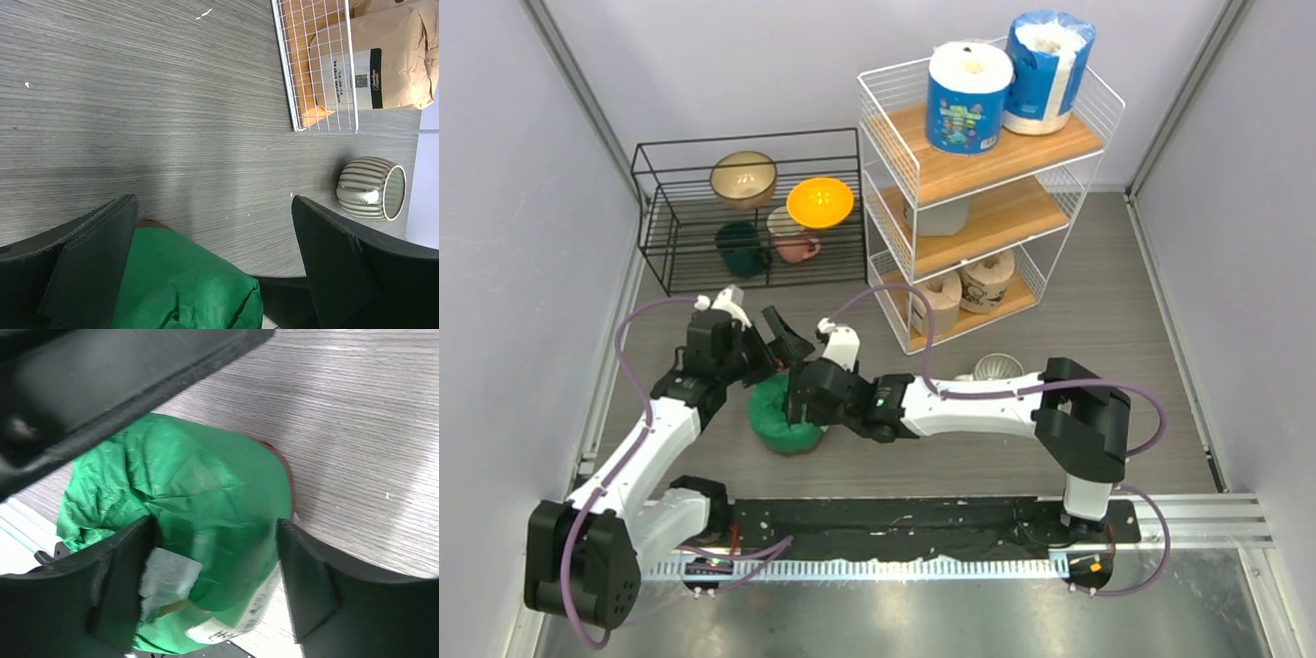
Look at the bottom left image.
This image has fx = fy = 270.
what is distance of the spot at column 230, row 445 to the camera Roughly 14.1 cm from the viewpoint.
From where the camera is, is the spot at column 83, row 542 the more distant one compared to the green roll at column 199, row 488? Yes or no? Yes.
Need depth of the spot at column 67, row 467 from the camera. It's about 34.2 cm away.
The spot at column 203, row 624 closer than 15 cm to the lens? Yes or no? Yes.
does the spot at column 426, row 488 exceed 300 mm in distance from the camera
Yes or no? No.
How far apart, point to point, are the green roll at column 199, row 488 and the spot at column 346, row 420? It comes to 12.9 cm.
